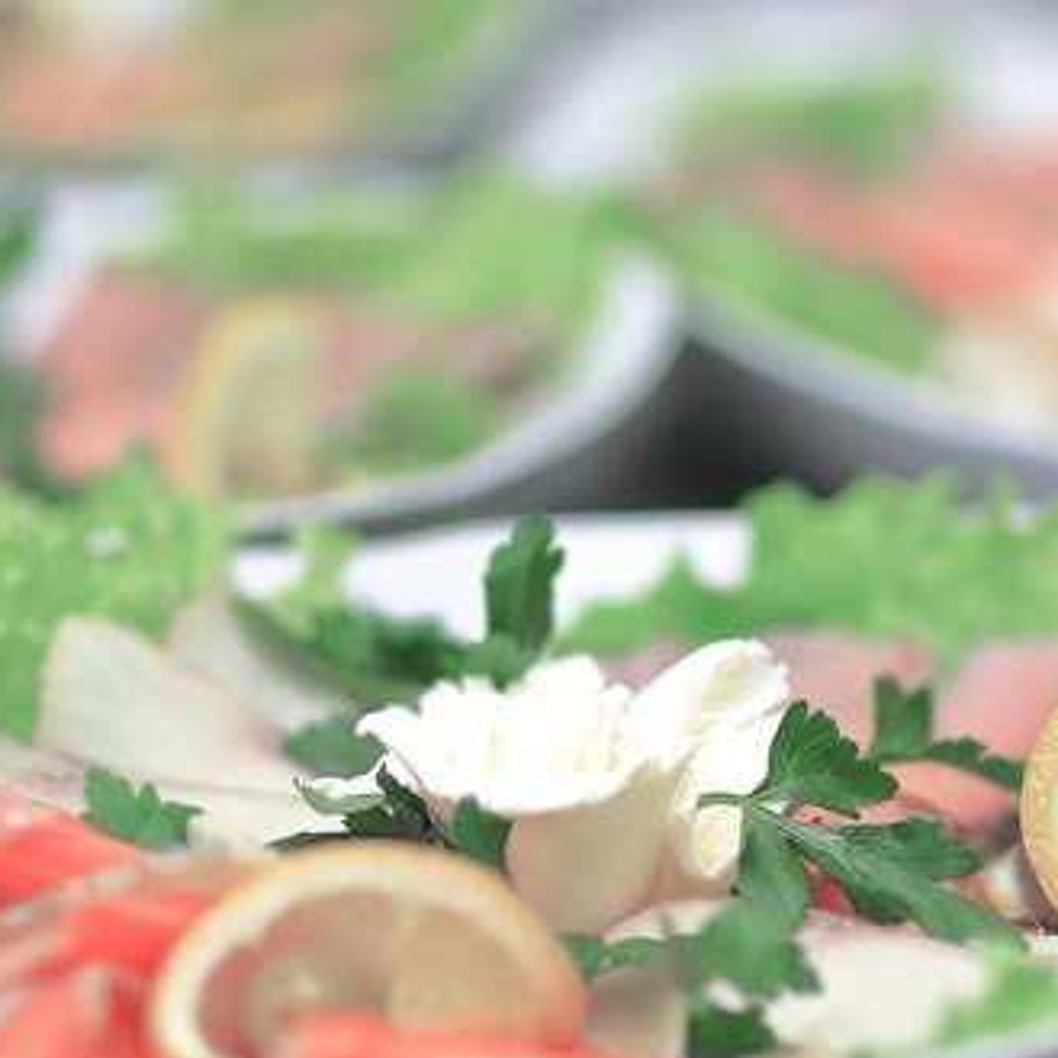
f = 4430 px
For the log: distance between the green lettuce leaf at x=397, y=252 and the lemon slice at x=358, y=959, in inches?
20.1 in.
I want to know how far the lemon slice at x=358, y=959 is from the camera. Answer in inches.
22.4 in.
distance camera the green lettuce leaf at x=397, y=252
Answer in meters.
1.060 m.
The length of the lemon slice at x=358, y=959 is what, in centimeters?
5.1 cm.
